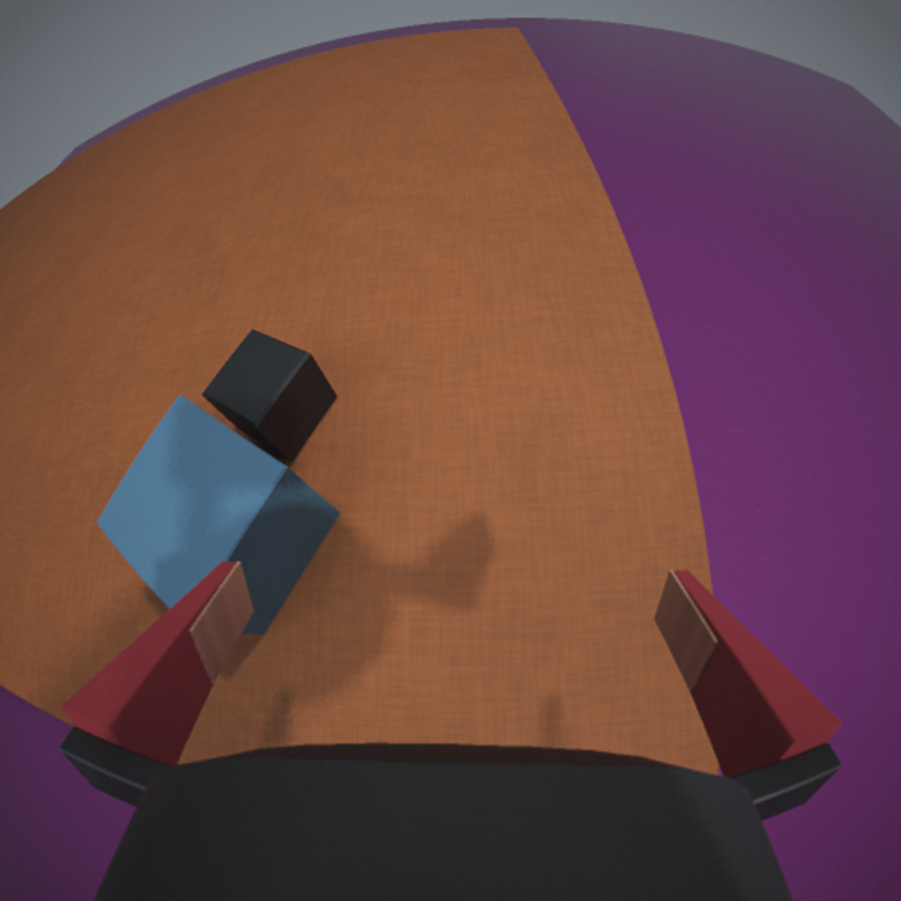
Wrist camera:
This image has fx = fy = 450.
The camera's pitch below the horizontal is 66 deg.
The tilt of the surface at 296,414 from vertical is 0 deg.
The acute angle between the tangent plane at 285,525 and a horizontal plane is 90 deg.
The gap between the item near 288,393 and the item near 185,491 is 0.7 centimetres.
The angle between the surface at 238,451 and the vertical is 90 deg.
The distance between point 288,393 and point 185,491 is 6.4 centimetres.
